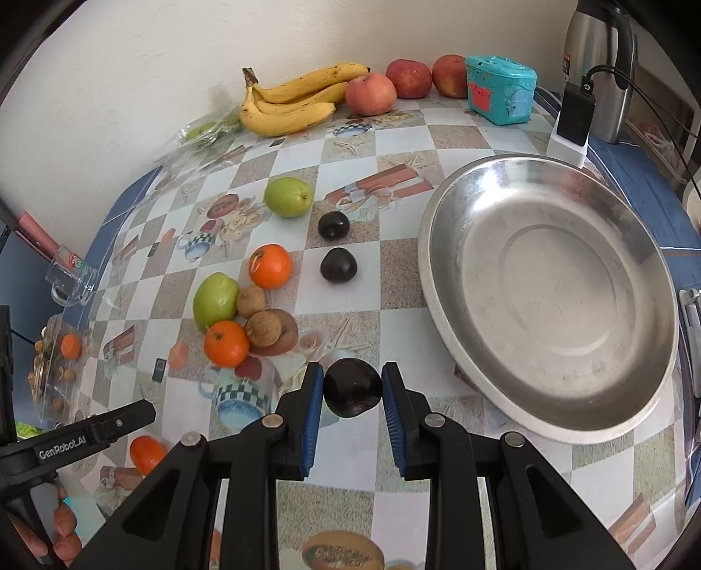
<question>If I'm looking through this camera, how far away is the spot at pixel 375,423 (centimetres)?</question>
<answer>15.5 cm</answer>
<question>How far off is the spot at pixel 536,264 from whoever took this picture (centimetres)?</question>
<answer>17.0 cm</answer>
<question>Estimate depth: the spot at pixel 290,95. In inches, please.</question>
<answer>13.2 in</answer>
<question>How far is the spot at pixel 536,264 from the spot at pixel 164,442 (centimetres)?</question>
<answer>35.4 cm</answer>
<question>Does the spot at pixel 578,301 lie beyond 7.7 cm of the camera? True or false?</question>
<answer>true</answer>
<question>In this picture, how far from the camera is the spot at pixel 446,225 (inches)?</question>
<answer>7.1 in</answer>
